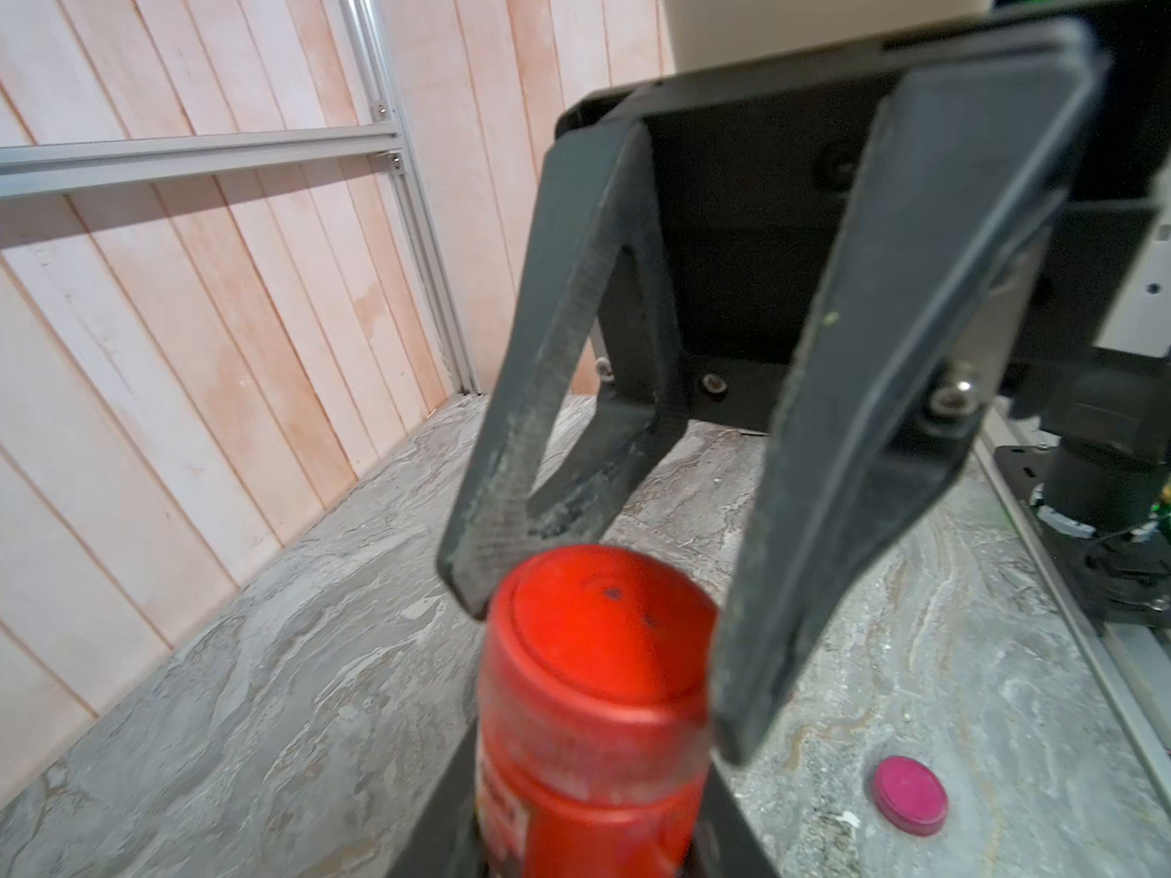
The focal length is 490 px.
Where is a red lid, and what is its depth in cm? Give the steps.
Position in the image: (909, 794)
Edges: (892, 822), (928, 769)
Apparent span = sqrt((928 - 892)**2 + (822 - 769)**2) = 64 px
Actual span ~ 3.5 cm
Distance from the camera = focal length * actual span / apparent span = 490 * 3.5 / 64 = 26.8 cm
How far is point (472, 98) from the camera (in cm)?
64.2
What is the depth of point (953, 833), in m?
0.25
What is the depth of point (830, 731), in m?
0.30
